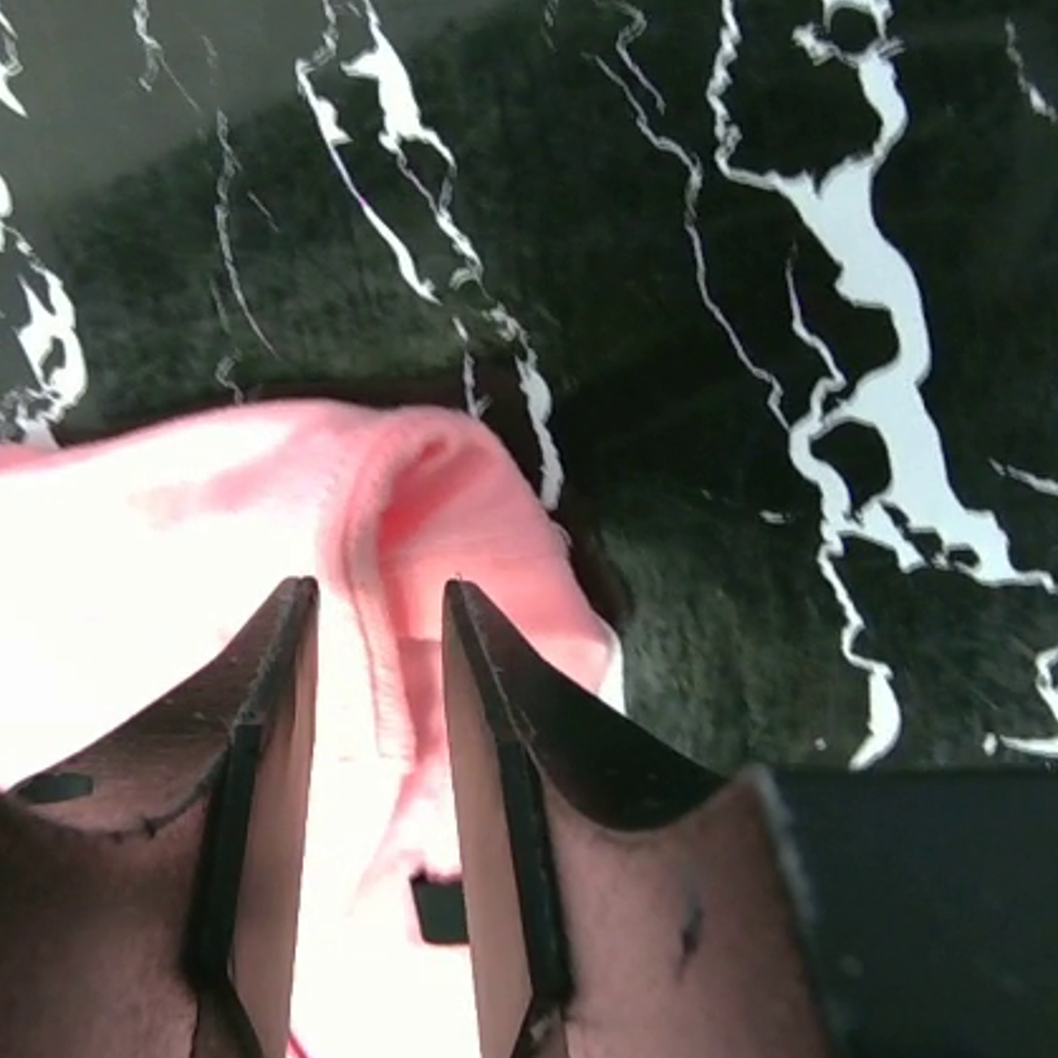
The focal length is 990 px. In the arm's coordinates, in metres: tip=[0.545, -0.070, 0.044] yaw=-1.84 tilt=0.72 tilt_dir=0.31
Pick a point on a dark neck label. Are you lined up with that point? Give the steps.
Dark neck label: pixel (440, 902)
Where the gripper would land if lowered straight down: (428, 557)
Offset right in the picture ≈ -0.001 m
Offset up in the picture ≈ -0.078 m
Picture right, in the arm's axes = (cos(yaw), sin(yaw)) = (cos(-1.84), sin(-1.84)) = (-0.266, -0.964)
Picture up, in the arm's axes = (-sin(yaw), cos(yaw)) = (0.964, -0.266)
Move = offset right * picture right + offset up * picture up = -0.001 * (-0.266, -0.964) + (-0.078) * (0.964, -0.266) = (-0.075, 0.022) m
Goal = tip + move = (0.545, -0.070) + (-0.075, 0.022) = (0.470, -0.048) m
Length of the move = sqrt((-0.075)^2 + 0.022^2) = 0.078 m
Lined up (within 0.02 m)? 0.078 >= 0.02, so no
